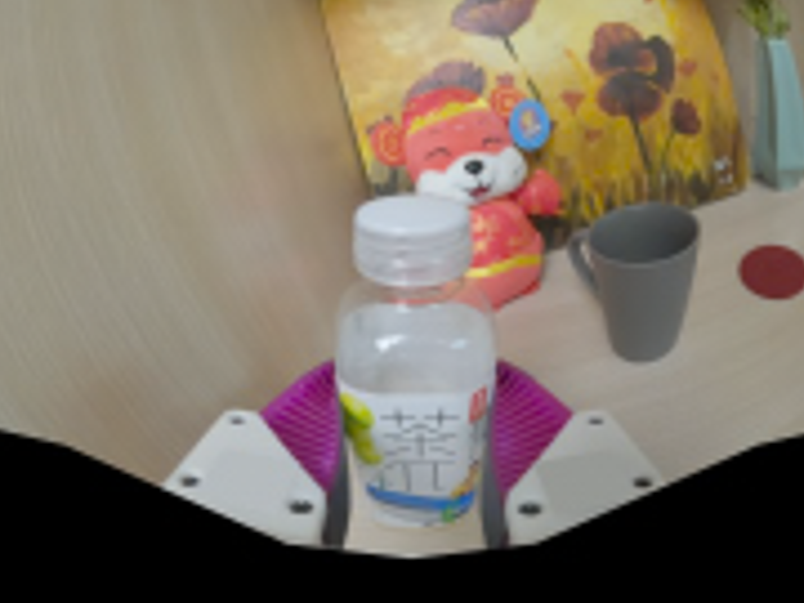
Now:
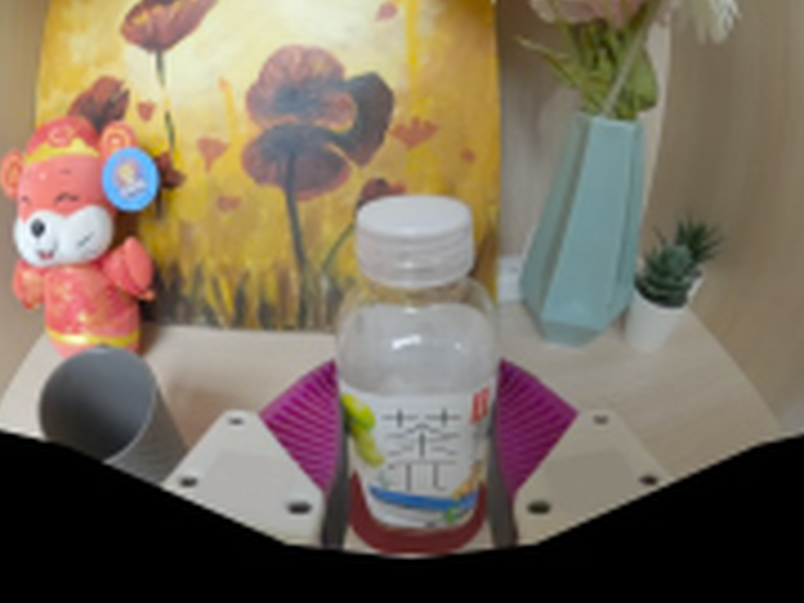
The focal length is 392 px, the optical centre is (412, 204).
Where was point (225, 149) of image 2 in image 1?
[583, 97]
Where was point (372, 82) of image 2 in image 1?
[659, 41]
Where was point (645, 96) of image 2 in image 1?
[786, 23]
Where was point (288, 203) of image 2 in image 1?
[633, 126]
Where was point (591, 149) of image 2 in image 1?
[773, 58]
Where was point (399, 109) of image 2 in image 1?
[677, 55]
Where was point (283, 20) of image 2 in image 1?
[593, 7]
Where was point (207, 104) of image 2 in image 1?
[561, 68]
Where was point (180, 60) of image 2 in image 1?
[526, 40]
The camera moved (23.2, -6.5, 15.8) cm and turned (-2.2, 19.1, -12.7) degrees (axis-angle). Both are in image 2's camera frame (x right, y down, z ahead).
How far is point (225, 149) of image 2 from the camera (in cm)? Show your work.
In image 1: (583, 97)
Lens distortion: too large to triangulate
Estimated depth ~ 29.4 cm
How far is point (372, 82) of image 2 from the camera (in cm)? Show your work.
In image 1: (659, 41)
Lens distortion: too large to triangulate
Estimated depth ~ 29.5 cm
